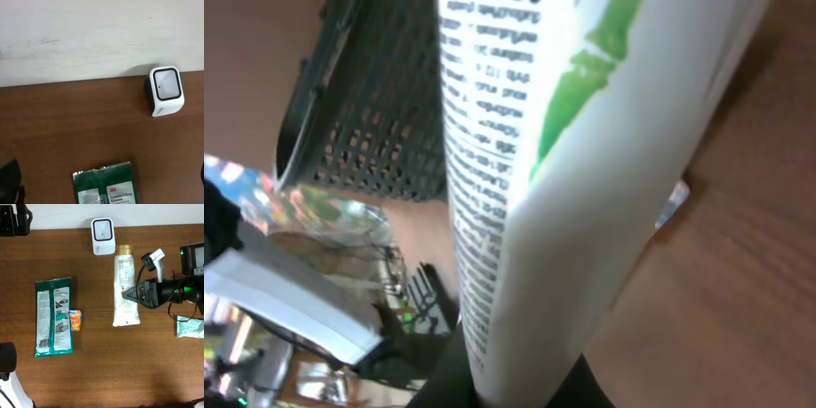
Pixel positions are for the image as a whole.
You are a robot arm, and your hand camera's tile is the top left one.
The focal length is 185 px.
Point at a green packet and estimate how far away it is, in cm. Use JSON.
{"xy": [103, 184], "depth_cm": 43.9}
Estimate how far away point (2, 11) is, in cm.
30.6
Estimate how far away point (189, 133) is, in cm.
53.4
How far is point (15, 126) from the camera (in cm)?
48.0
